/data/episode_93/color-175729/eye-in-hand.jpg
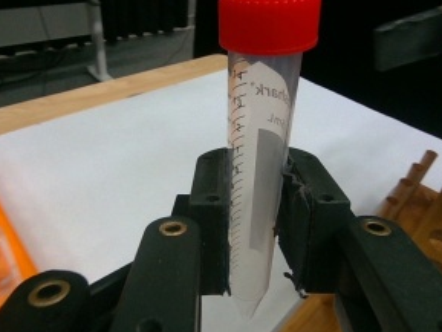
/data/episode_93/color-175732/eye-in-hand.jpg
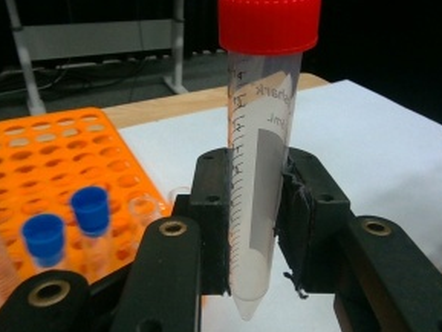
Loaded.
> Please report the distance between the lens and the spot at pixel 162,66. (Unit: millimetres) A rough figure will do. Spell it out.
Two thousand two hundred twenty-two millimetres.
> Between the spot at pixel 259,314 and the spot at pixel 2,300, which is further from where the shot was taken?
The spot at pixel 259,314.
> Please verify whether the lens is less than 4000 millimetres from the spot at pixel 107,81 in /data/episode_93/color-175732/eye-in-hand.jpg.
Yes.
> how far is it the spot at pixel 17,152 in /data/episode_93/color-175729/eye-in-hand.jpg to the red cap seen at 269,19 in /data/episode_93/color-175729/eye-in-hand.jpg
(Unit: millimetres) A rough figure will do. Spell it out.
Three hundred fifty-four millimetres.
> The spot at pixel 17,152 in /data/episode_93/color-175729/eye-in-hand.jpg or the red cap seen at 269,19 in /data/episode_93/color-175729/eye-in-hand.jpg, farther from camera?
The spot at pixel 17,152 in /data/episode_93/color-175729/eye-in-hand.jpg.
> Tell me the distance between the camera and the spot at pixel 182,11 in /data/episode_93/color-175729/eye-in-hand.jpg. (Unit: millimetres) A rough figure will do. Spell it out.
Two thousand four hundred ninety-two millimetres.
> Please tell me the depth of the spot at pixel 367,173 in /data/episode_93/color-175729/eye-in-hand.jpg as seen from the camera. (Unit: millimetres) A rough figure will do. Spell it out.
Three hundred eighty millimetres.
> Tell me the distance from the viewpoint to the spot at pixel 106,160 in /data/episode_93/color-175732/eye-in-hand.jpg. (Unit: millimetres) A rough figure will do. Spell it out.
Two hundred eighty-six millimetres.
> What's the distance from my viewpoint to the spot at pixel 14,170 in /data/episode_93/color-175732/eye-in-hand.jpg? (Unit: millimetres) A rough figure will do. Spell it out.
Two hundred sixty-four millimetres.
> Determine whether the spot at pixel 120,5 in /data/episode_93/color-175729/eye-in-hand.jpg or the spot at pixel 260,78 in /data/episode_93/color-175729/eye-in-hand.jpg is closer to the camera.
The spot at pixel 260,78 in /data/episode_93/color-175729/eye-in-hand.jpg.
